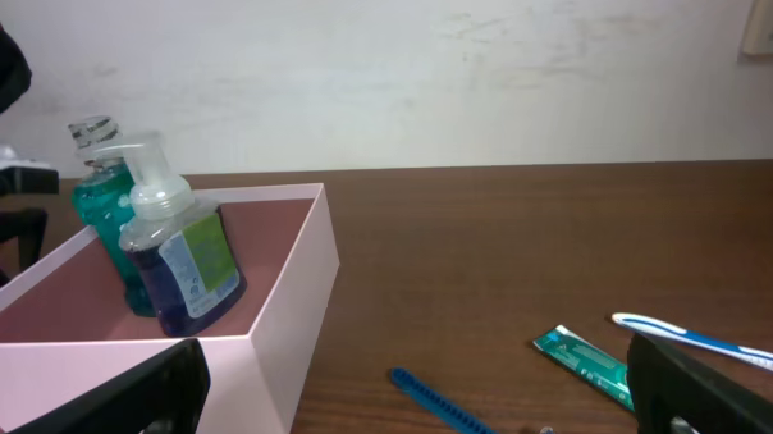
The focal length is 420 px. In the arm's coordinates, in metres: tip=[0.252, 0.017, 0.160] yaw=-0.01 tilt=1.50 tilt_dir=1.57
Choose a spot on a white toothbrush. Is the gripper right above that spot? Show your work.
White toothbrush: pixel (717, 346)
Where the gripper would land: below the picture
Error right in the picture ≈ 0.208 m
Error up in the picture ≈ 0.145 m
Picture right, in the arm's axes = (cos(yaw), sin(yaw)) = (cos(-0.01), sin(-0.01)) = (1.000, -0.010)
Picture up, in the arm's axes = (-sin(yaw), cos(yaw)) = (0.010, 1.000)
Move = error right × picture right + error up × picture up = 0.208 × (1.000, -0.010) + 0.145 × (0.010, 1.000) = (0.209, 0.143) m
New position = tip + move = (0.252, 0.017) + (0.209, 0.143) = (0.461, 0.160) m
Distance to move = √(0.209² + 0.143²) = 0.253 m
Lined up (within 0.02 m)? 0.253 ≥ 0.02, so no
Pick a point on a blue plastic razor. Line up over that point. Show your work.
Blue plastic razor: pixel (440, 412)
Where the gripper would land: below the picture
Error right in the picture ≈ 0.009 m
Error up in the picture ≈ 0.105 m
Picture right, in the arm's axes = (cos(yaw), sin(yaw)) = (cos(-0.01), sin(-0.01)) = (1.000, -0.010)
Picture up, in the arm's axes = (-sin(yaw), cos(yaw)) = (0.010, 1.000)
Move = error right × picture right + error up × picture up = 0.009 × (1.000, -0.010) + 0.105 × (0.010, 1.000) = (0.010, 0.105) m
New position = tip + move = (0.252, 0.017) + (0.010, 0.105) = (0.262, 0.122) m
Distance to move = √(0.010² + 0.105²) = 0.105 m
Lined up before moving (within 0.02 m)? 0.105 ≥ 0.02, so no
